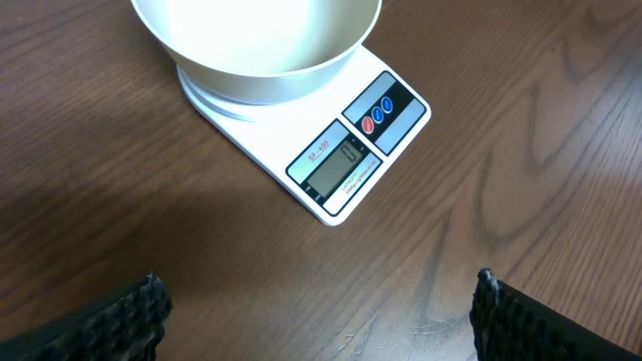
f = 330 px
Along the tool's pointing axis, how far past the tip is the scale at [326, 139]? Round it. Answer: 19 centimetres
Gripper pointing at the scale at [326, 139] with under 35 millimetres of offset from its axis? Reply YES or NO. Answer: YES
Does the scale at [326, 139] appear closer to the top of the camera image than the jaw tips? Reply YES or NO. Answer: YES
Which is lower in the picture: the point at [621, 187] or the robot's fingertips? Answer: the robot's fingertips
